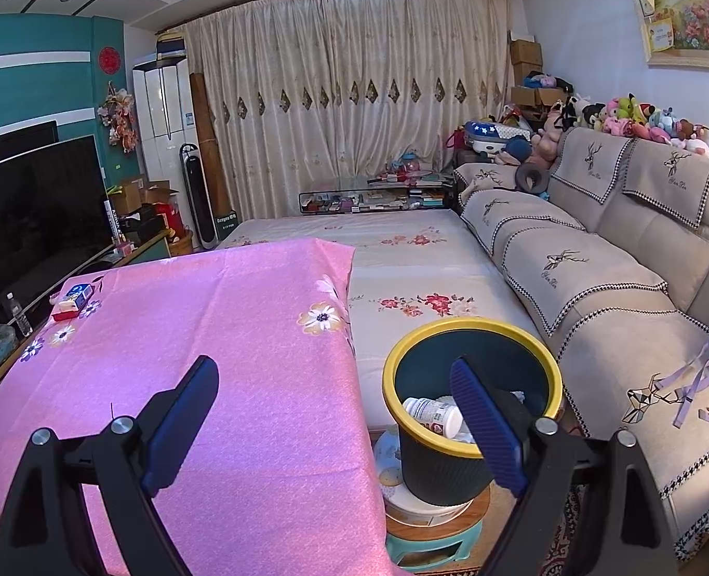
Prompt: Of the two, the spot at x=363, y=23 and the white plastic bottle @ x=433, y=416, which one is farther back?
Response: the spot at x=363, y=23

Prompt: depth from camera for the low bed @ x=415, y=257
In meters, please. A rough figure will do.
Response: 1.75m

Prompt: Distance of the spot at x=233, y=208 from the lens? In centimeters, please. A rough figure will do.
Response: 294cm

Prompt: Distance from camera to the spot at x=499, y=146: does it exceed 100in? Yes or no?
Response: no

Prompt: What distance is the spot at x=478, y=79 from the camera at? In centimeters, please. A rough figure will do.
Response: 222cm

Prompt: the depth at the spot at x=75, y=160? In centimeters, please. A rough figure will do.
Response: 134cm

